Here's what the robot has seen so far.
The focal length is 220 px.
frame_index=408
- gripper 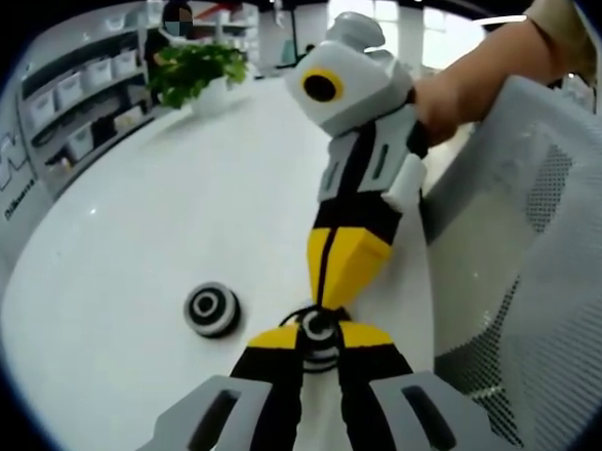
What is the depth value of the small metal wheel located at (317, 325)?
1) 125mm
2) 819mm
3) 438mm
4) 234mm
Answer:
1
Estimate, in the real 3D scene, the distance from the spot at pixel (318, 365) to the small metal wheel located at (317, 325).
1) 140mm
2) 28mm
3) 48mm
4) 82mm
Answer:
2
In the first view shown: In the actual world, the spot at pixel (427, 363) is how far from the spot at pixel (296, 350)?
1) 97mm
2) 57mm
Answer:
1
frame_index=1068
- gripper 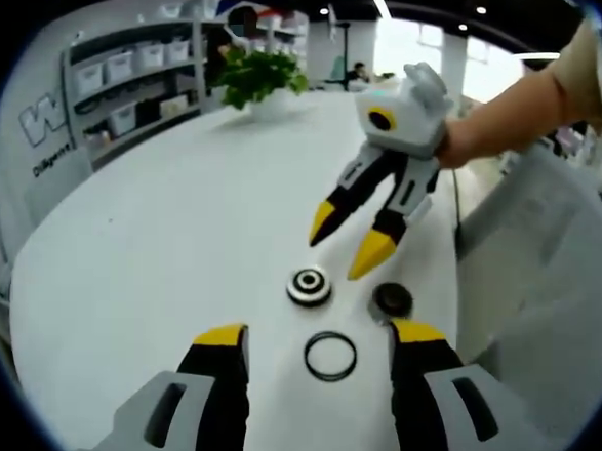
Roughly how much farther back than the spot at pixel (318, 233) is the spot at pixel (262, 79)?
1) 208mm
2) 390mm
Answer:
2
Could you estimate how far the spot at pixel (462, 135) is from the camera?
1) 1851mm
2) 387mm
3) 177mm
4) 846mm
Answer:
3
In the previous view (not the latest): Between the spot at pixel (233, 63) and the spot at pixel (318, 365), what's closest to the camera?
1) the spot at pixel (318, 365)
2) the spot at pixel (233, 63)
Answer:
1
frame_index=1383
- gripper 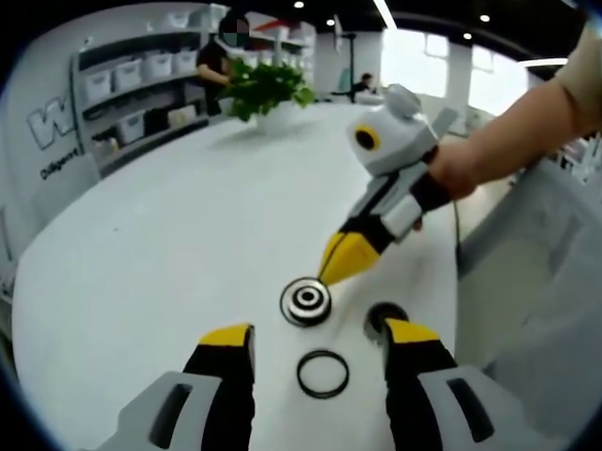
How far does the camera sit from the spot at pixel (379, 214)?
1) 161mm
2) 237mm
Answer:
1
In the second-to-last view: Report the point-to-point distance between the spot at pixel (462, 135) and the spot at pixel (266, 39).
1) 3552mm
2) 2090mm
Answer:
1
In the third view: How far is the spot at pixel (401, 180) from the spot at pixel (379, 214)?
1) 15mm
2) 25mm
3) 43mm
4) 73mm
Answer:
3
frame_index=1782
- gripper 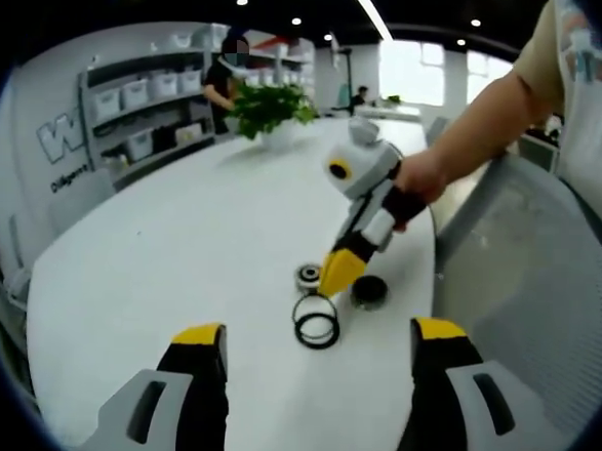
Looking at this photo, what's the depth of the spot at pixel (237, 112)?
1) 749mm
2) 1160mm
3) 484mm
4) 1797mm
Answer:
1
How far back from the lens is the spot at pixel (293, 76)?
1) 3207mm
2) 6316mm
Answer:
1
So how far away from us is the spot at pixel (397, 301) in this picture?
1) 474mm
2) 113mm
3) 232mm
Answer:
3
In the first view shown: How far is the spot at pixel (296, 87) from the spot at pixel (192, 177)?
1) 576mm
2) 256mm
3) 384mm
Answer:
2
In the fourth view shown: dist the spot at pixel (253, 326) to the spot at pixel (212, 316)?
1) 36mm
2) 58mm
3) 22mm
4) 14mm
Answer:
2
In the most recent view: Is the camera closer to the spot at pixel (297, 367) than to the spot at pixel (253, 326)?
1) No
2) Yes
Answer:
2
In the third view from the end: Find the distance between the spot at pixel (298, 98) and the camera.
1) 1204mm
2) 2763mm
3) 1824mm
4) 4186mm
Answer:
1
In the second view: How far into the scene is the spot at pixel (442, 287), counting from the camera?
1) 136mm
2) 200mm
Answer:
2
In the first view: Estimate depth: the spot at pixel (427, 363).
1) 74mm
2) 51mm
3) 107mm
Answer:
3
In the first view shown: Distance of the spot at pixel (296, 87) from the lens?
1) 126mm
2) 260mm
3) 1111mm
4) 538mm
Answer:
1
